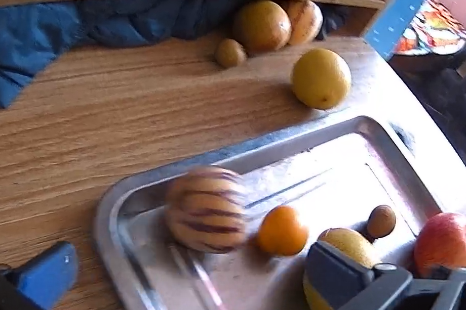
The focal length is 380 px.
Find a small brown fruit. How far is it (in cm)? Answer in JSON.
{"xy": [381, 223], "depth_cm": 27.0}
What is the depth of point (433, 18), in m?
1.739
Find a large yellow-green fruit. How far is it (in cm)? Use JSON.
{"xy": [321, 77], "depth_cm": 31.7}
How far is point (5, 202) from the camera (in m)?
0.211
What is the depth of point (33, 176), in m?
0.227
